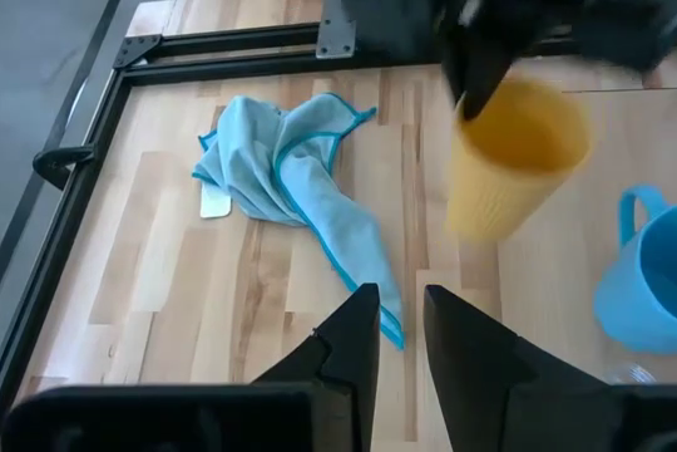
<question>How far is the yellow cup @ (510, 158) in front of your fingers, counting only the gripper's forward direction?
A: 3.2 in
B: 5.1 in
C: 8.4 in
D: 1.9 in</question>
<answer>C: 8.4 in</answer>
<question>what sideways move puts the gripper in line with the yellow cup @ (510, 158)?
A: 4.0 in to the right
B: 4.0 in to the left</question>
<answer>A: 4.0 in to the right</answer>
